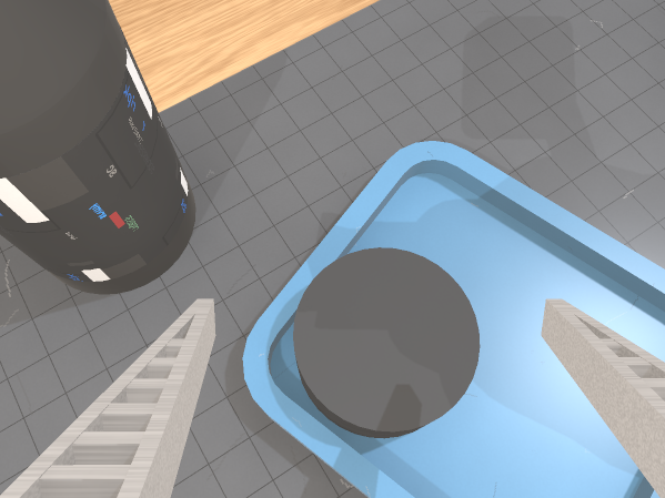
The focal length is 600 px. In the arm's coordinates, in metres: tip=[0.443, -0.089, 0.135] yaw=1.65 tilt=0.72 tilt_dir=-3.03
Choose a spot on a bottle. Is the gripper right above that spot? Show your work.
Bottle: at (62, 130)
Spot straight below the gripper: (364, 359)
Error right in the image: about -0.069 m
Error up in the image: about 0.038 m
Image right, in the arm's axes = (cos(yaw), sin(yaw)) = (cos(1.65), sin(1.65)) = (-0.079, 0.997)
Image up, in the arm's axes = (-sin(yaw), cos(yaw)) = (-0.997, -0.079)
Move = error right * image right + error up * image up = -0.069 * (-0.079, 0.997) + 0.038 * (-0.997, -0.079) = (-0.032, -0.072) m
Goal = tip + move = (0.443, -0.089) + (-0.032, -0.072) = (0.411, -0.161) m
Length of the move = sqrt((-0.032)^2 + (-0.072)^2) = 0.079 m
Lined up (within 0.02 m)? 0.079 >= 0.02, so no
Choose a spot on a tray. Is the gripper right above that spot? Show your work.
Tray: at (516, 376)
Spot straight below the gripper: (364, 359)
Error right in the image: about 0.051 m
Error up in the image: about -0.001 m
Image right, in the arm's axes = (cos(yaw), sin(yaw)) = (cos(1.65), sin(1.65)) = (-0.079, 0.997)
Image up, in the arm's axes = (-sin(yaw), cos(yaw)) = (-0.997, -0.079)
Move = error right * image right + error up * image up = 0.051 * (-0.079, 0.997) + (-0.001) * (-0.997, -0.079) = (-0.003, 0.051) m
Goal = tip + move = (0.443, -0.089) + (-0.003, 0.051) = (0.440, -0.038) m
Length of the move = sqrt((-0.003)^2 + 0.051^2) = 0.051 m
Lined up (within 0.02 m)? 0.051 >= 0.02, so no
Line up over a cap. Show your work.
Cap: at (385, 342)
Spot straight below the gripper: (364, 359)
Error right in the image: about 0.005 m
Error up in the image: about 0.005 m
Image right, in the arm's axes = (cos(yaw), sin(yaw)) = (cos(1.65), sin(1.65)) = (-0.079, 0.997)
Image up, in the arm's axes = (-sin(yaw), cos(yaw)) = (-0.997, -0.079)
Move = error right * image right + error up * image up = 0.005 * (-0.079, 0.997) + 0.005 * (-0.997, -0.079) = (-0.005, 0.005) m
Goal = tip + move = (0.443, -0.089) + (-0.005, 0.005) = (0.438, -0.084) m
Length of the move = sqrt((-0.005)^2 + 0.005^2) = 0.007 m
Lined up before moving (within 0.02 m)? 0.007 < 0.02, so yes
